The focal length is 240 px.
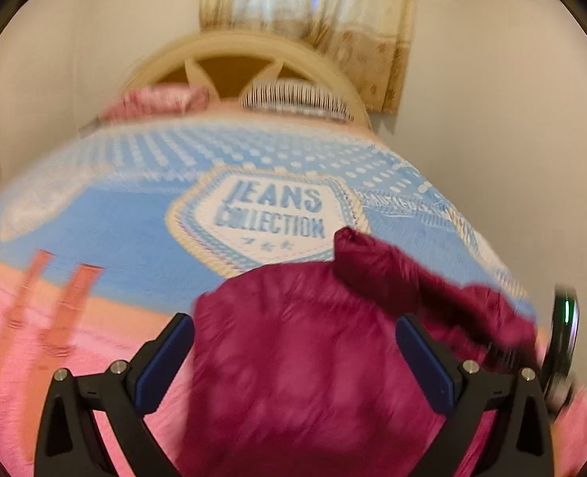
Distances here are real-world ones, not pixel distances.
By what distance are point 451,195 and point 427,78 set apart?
36.07 inches

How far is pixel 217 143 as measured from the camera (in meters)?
0.64

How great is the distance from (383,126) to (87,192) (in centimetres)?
180.6

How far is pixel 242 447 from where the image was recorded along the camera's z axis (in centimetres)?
12.1

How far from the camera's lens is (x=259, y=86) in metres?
1.20

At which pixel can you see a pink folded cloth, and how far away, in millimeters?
(157, 101), 893 millimeters

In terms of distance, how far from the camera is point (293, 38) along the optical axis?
1.16 meters

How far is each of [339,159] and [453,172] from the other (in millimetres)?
1335

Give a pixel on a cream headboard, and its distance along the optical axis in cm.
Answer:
[236, 56], 119.0 cm

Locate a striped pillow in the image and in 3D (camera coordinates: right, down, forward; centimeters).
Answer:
(295, 99), at (1.2, -76.3, 117.0)

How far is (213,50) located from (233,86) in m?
0.30

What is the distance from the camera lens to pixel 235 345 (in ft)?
0.61

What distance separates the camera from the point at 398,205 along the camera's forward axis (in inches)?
19.53

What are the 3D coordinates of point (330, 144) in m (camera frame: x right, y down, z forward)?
(0.127, -0.324, 0.785)

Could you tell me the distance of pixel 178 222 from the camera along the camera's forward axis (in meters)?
0.34

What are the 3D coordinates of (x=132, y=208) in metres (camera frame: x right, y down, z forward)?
(-0.279, -0.055, 0.350)

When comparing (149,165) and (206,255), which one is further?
(149,165)

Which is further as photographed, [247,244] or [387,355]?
[247,244]

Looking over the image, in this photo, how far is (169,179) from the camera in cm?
44.3

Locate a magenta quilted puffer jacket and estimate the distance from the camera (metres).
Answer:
(300,351), 0.196 metres

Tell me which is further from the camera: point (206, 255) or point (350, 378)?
point (206, 255)
